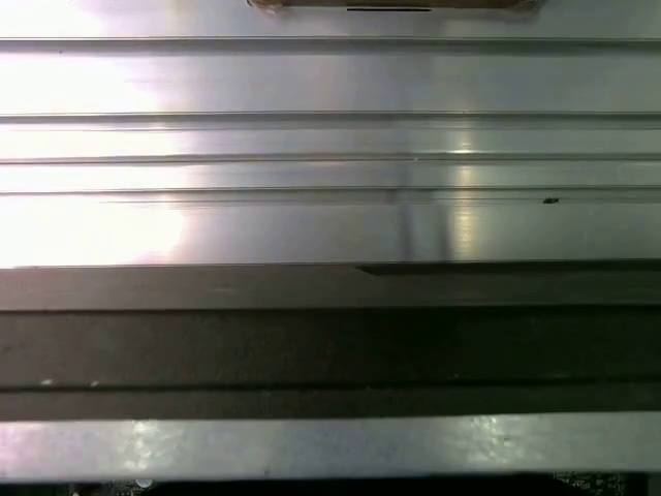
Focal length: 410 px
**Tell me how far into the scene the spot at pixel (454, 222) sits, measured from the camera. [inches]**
9.1 inches

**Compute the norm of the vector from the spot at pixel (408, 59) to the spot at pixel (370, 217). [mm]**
86 millimeters

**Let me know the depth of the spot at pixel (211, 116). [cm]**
21.4 centimeters

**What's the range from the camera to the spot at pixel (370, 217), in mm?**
230 millimeters

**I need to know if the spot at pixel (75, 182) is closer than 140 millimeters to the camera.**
Nope

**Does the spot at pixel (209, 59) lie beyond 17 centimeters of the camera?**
Yep

